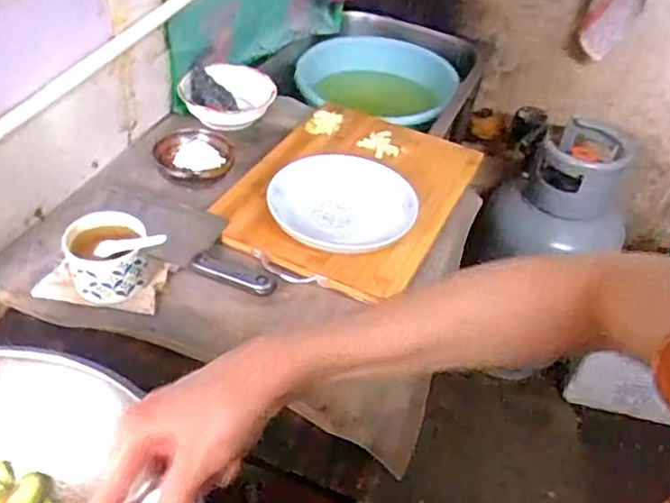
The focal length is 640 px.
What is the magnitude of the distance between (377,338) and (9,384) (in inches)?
13.73

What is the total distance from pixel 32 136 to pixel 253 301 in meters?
0.368

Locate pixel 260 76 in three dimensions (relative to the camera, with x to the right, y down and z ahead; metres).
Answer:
(-0.124, -0.286, 1.052)

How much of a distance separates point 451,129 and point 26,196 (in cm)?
98.8

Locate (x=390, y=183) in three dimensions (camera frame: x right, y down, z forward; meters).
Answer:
(0.074, -0.091, 0.862)

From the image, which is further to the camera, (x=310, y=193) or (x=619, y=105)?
(x=619, y=105)

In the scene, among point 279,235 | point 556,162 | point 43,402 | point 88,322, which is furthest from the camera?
point 556,162

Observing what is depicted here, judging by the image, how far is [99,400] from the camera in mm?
520

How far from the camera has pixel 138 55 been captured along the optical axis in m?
0.923

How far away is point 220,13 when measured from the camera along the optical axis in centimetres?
106.1

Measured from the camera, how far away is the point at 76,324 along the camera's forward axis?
2.274ft

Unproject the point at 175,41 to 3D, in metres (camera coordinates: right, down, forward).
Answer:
(-0.244, -0.318, 0.975)

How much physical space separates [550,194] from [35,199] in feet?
3.303

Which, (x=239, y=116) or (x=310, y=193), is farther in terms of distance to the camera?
(x=239, y=116)

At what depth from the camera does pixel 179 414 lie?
1.120 ft

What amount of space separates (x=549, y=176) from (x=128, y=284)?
3.063 feet

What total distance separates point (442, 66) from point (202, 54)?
1.889 feet

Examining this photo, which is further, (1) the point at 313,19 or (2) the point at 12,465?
(1) the point at 313,19

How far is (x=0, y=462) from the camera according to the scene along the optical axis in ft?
1.746

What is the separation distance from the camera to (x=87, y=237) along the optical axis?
0.719m

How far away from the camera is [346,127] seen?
101.2 centimetres

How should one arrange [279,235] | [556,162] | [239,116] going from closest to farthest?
[279,235], [239,116], [556,162]

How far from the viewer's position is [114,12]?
85.4 centimetres
